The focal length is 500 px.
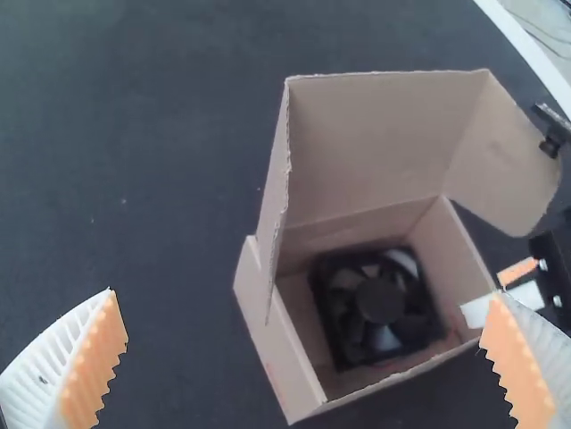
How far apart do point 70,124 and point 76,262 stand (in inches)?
6.45

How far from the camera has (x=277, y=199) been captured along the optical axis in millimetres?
248

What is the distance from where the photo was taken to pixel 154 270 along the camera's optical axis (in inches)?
15.63

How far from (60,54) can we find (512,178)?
519mm

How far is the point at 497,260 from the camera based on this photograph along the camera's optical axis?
508mm

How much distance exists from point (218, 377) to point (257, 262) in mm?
106

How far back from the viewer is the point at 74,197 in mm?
410

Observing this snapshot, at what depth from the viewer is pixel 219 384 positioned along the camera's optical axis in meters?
0.361

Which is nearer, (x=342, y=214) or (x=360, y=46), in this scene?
(x=342, y=214)

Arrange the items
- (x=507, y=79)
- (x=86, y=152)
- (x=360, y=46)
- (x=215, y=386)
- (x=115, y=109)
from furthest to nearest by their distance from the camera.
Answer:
1. (x=507, y=79)
2. (x=360, y=46)
3. (x=115, y=109)
4. (x=86, y=152)
5. (x=215, y=386)

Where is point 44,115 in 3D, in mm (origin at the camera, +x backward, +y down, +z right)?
(-448, -116, -286)

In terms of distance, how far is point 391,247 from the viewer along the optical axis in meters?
0.459

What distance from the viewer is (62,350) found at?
0.099m

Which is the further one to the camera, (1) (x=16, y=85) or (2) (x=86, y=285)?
(1) (x=16, y=85)

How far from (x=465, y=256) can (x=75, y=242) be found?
0.333 m

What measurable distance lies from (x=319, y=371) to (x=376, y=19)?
56.1cm

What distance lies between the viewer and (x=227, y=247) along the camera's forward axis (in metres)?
0.429

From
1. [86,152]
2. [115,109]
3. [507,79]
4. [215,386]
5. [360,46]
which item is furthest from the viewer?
[507,79]

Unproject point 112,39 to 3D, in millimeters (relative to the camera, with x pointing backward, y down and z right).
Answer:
(-539, -233, -248)

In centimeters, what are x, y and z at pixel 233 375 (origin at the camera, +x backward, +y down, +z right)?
(-36.8, 12.0, -5.9)

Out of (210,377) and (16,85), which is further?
(16,85)

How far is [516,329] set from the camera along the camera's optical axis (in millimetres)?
109

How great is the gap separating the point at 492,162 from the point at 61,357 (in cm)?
32.8
